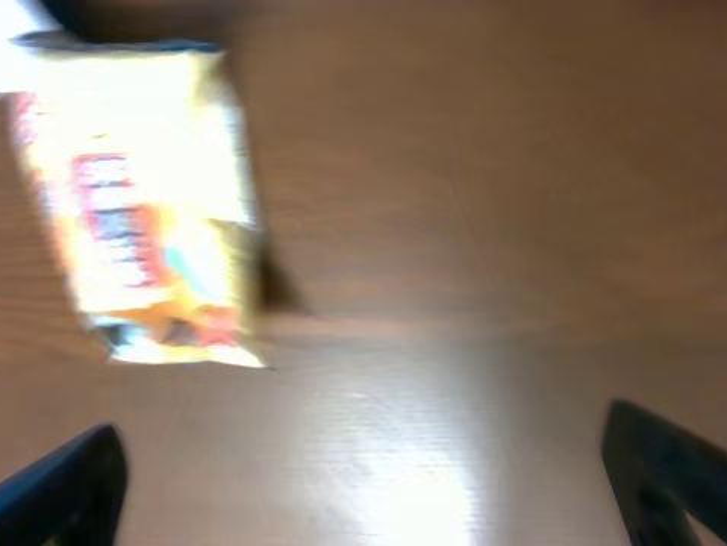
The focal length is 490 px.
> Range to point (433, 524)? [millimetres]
Looks like 324 mm.
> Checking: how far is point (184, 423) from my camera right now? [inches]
Estimated at 13.9 in.
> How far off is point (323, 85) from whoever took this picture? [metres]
Depth: 0.290 m.
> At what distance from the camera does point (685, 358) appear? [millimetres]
Maybe 273 mm.
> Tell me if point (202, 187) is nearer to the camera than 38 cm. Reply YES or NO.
YES.
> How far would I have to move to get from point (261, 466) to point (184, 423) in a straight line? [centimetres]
6.5 cm
